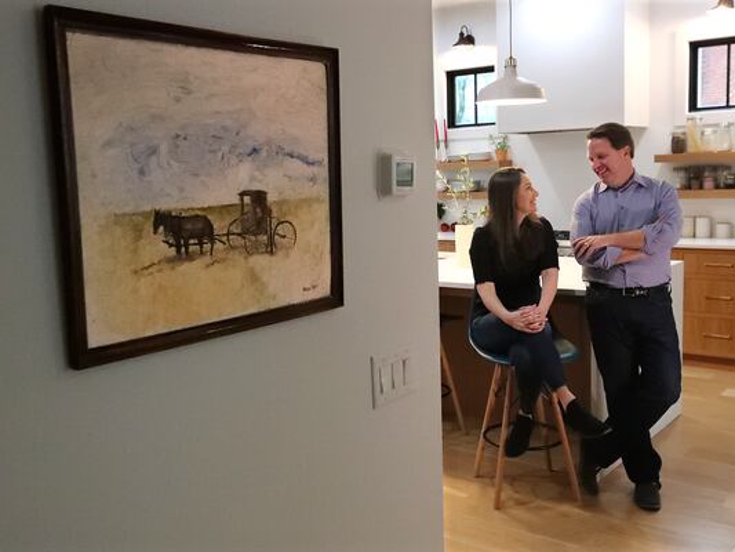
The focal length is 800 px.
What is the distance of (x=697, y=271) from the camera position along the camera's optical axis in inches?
210

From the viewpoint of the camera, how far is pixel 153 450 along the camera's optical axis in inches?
47.8

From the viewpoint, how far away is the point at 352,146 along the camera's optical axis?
1.53 meters

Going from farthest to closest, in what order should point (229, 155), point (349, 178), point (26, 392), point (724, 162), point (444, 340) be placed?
point (724, 162) → point (444, 340) → point (349, 178) → point (229, 155) → point (26, 392)

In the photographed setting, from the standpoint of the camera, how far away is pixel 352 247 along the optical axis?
61.5 inches

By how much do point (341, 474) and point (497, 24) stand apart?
5326 millimetres

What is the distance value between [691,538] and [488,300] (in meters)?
1.16

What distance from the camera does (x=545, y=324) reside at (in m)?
3.23

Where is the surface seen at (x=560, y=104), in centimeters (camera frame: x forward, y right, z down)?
(589, 143, -127)

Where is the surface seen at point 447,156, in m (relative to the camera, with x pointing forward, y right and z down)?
(7.22, 0.73, -1.08)

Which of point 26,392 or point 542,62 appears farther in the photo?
point 542,62

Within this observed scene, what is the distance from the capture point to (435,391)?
1856 millimetres

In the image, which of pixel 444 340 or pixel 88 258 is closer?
pixel 88 258

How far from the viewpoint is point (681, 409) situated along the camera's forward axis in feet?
14.5

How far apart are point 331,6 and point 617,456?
2564 millimetres

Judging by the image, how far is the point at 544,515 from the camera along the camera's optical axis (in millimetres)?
3194

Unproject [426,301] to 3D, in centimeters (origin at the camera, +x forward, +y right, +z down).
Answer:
(180, 13, 6)

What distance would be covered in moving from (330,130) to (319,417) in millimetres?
540

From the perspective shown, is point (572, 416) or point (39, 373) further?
point (572, 416)

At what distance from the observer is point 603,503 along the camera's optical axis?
129 inches

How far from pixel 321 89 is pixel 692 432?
3361mm

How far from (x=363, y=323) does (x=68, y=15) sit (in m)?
0.82

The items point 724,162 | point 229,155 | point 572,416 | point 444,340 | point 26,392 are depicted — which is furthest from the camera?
point 724,162
